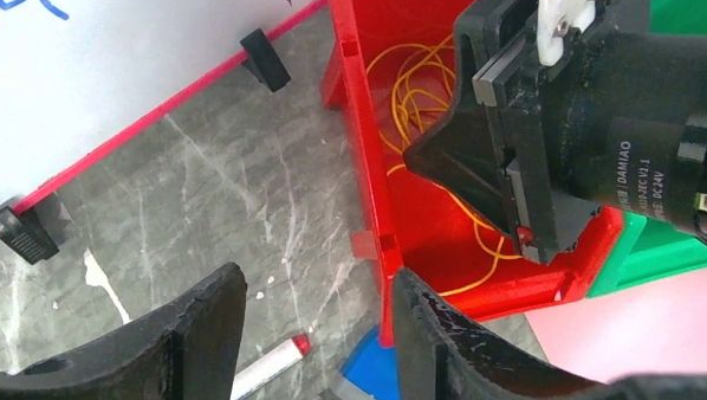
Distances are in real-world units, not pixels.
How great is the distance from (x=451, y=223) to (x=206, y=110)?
0.160 m

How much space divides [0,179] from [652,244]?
1.128 feet

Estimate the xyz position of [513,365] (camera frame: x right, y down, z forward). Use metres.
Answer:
(0.024, 0.025, 0.078)

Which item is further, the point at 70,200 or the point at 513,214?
the point at 70,200

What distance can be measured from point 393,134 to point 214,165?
4.23 inches

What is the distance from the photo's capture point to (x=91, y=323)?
0.898 ft

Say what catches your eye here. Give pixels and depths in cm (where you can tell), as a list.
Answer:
- cables (423, 104)
- red bin (358, 104): 23.1 cm
- marker (270, 362): 27.9 cm

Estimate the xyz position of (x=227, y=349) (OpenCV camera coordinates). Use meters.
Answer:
(-0.031, 0.036, 0.122)

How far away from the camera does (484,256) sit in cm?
30.5

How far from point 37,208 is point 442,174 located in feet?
0.723

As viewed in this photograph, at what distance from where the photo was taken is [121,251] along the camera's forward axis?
0.922ft

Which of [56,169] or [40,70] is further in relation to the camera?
[56,169]

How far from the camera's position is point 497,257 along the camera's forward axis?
0.299 m

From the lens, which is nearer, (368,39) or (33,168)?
(33,168)

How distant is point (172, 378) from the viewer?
0.081m

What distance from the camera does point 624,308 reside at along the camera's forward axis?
0.328m

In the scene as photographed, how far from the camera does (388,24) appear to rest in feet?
0.896

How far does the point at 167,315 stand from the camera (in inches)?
3.89
